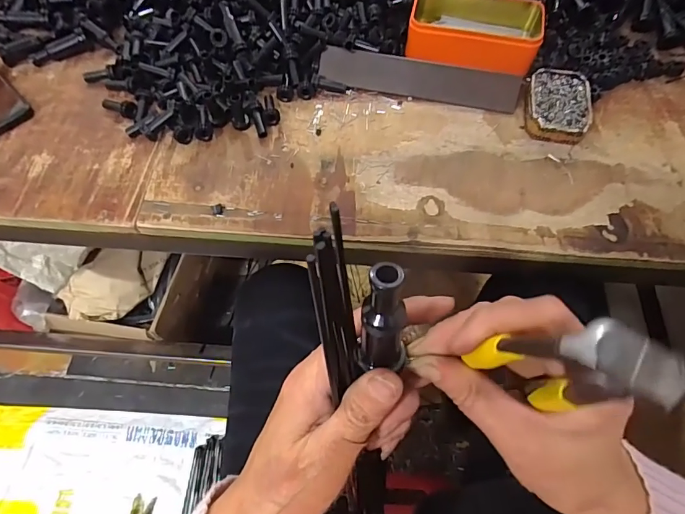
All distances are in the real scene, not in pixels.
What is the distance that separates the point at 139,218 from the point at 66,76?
0.224 meters

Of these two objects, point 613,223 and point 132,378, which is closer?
point 613,223

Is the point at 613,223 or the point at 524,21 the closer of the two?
the point at 613,223

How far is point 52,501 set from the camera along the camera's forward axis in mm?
931

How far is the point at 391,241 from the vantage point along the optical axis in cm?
40.3

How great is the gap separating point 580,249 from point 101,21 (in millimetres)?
577

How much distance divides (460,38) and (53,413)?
43.65 inches

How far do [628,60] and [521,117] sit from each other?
0.147 m

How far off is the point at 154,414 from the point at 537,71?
3.317 feet

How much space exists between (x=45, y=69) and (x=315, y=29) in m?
0.309

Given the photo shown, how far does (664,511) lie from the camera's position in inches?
8.79

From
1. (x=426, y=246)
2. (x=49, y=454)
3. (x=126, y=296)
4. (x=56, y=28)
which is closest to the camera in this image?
(x=426, y=246)

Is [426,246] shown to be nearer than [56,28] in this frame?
Yes

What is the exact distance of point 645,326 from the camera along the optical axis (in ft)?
3.124

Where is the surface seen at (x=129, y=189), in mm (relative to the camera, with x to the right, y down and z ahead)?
(-207, -65, 422)

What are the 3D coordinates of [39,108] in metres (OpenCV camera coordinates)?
(-0.325, -0.159, 0.465)

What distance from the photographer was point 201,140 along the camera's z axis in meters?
0.448

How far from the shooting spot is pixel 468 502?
431 mm

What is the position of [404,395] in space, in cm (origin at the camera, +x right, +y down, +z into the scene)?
(3.2, 7.1, 22.3)

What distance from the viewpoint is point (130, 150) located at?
1.452ft

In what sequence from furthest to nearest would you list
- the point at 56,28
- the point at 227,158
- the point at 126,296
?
the point at 126,296 → the point at 56,28 → the point at 227,158

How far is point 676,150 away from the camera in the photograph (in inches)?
17.36

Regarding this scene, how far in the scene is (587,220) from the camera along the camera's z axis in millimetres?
408
